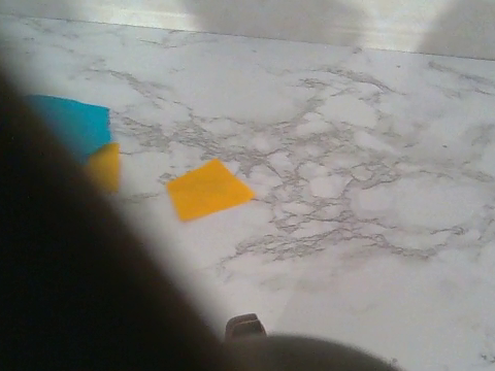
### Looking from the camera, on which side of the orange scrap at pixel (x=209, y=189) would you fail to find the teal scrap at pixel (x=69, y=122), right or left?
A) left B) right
B

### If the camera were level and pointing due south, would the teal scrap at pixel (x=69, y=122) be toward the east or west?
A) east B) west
A

